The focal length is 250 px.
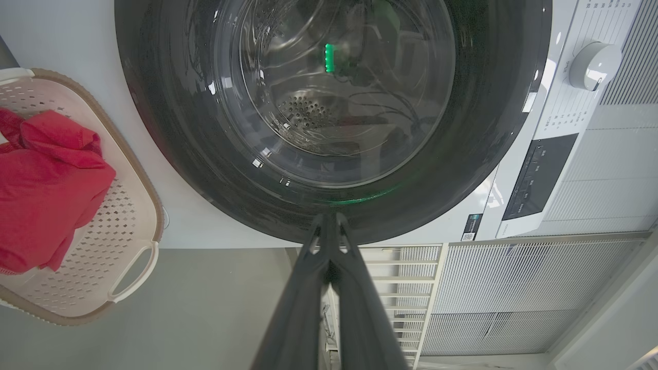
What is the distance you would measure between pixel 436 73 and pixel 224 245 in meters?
0.469

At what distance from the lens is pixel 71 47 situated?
0.358 meters

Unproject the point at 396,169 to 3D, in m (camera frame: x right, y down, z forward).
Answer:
(0.112, -0.045, 0.418)

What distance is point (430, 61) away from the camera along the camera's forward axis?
342mm

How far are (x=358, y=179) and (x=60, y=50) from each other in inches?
20.34

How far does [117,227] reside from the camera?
45.4cm

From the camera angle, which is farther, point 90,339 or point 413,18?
point 90,339

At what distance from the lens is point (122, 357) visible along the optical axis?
0.522 meters

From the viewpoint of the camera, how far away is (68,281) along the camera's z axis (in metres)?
0.381

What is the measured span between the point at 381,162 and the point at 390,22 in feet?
0.656

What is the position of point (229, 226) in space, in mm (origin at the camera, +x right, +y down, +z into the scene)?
(-187, 56, 468)

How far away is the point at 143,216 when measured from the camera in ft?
1.497

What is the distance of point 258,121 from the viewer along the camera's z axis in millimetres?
405

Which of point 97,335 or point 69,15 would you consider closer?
point 69,15

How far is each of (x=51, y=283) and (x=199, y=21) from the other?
1.494ft

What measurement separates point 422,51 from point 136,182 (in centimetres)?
50.2

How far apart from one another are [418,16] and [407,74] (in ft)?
0.235

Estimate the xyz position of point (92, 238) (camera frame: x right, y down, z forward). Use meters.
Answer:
(-0.434, 0.075, 0.441)

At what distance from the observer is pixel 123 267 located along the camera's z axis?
0.420m

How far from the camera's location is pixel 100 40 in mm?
349
